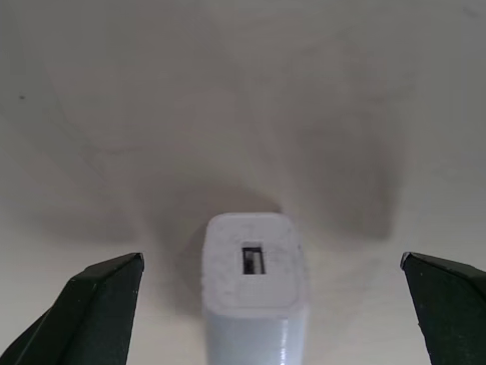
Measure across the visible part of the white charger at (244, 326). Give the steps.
Actual size ≈ 2.2 cm
Opposite edges: (204, 326), (307, 326)
Apparent size = 307 − 204 = 103 px
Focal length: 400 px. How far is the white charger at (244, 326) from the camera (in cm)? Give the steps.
Distance from the camera = focal length × actual size / apparent size = 400 × 2.2 / 103 = 8.5 cm
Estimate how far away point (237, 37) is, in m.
0.081
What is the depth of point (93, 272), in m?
0.081
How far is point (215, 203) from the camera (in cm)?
10.5
